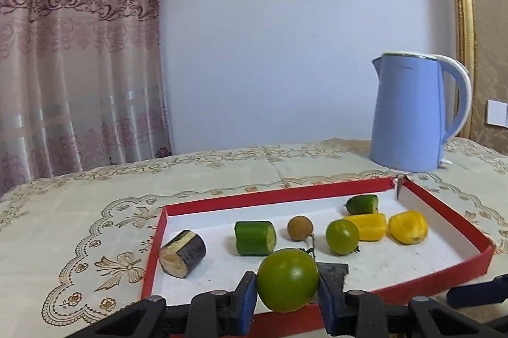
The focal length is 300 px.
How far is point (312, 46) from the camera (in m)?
1.057
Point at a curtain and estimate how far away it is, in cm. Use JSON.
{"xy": [65, 76], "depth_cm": 69.5}
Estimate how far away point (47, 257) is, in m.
0.276
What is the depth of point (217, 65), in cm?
114.7
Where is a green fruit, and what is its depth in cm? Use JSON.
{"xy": [288, 279], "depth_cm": 13.5}
